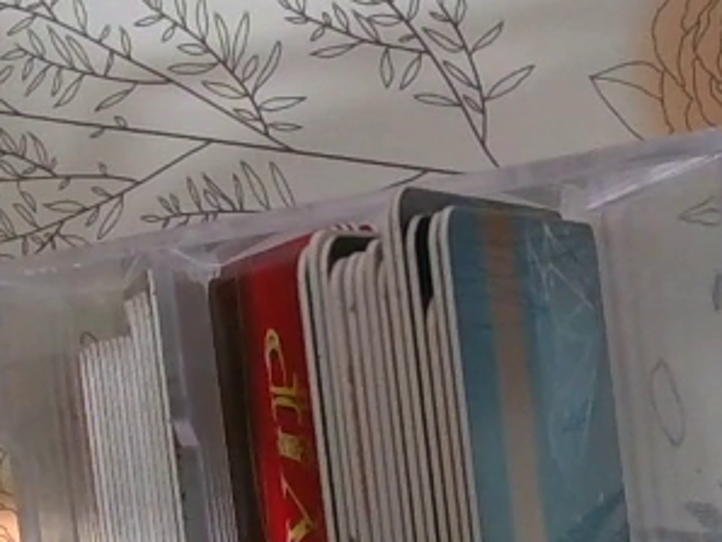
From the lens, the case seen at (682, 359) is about 0.143 metres away.
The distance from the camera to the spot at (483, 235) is 0.091 metres.
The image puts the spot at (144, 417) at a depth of 0.116 metres.
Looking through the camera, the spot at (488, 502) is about 0.085 metres away.
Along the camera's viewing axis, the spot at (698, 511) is 0.142 metres out.
